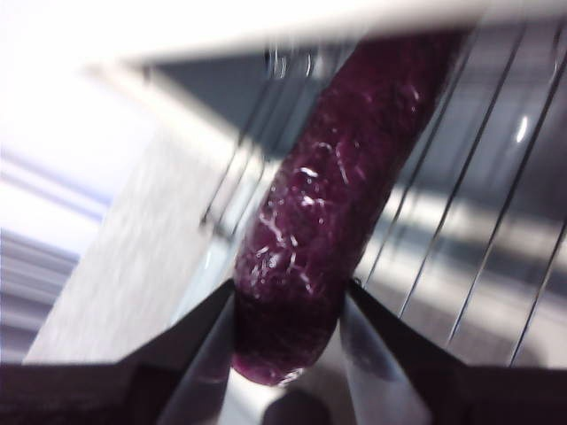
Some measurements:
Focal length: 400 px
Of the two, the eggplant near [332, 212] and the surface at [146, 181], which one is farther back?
surface at [146, 181]

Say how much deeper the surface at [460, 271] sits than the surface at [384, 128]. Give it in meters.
0.134

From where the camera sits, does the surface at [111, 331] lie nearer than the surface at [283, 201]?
no

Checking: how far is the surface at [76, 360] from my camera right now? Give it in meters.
0.502

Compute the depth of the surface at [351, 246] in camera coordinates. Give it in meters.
0.109

